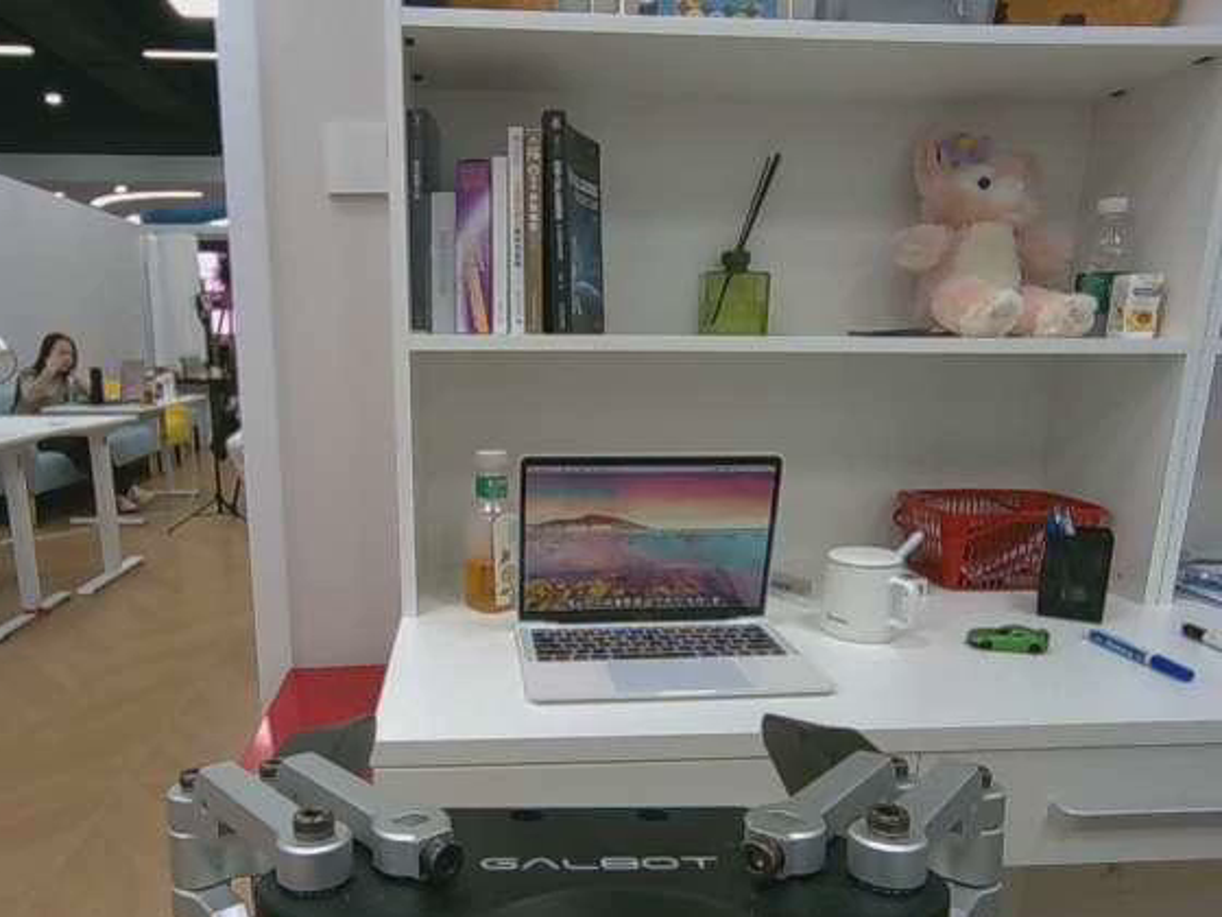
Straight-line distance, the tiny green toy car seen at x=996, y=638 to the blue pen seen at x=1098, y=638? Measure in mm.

Close to 132 millimetres.

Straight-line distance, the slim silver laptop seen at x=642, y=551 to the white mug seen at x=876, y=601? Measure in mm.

Close to 269 millimetres.

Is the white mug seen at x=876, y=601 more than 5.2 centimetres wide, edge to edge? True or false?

True

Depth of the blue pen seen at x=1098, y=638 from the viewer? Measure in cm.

About 98.2 centimetres.

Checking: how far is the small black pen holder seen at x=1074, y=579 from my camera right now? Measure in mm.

Estimated at 1056 millimetres.

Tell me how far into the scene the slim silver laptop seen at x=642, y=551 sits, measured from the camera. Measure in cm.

99.8 centimetres or so.

